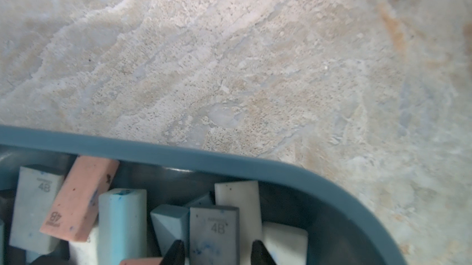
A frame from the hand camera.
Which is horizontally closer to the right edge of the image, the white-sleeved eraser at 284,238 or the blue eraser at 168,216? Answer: The white-sleeved eraser
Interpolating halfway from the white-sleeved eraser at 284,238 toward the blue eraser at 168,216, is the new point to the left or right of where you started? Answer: Left
